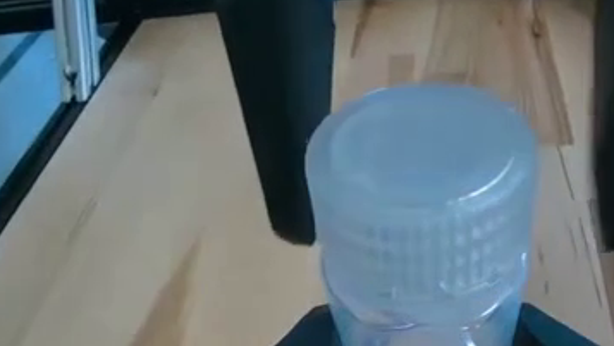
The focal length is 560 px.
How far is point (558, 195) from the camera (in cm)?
27.4
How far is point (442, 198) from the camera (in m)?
0.074
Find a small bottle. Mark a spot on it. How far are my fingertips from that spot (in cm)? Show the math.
Where the fingertips would meet: at (428, 327), depth ≈ 10.9 cm
Small bottle: at (422, 155), depth ≈ 8.1 cm
Ahead = object depth − fingertip depth = 8.1 − 10.9 = -2.8 cm
Right of the fingertips ≈ -0.4 cm
Down from the fingertips ≈ -3.0 cm
Distance = √(ahead² + right² + down²) = √((-2.8)² + (-0.4)² + (-3.0)²) = 4.1 cm
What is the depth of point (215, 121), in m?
0.355
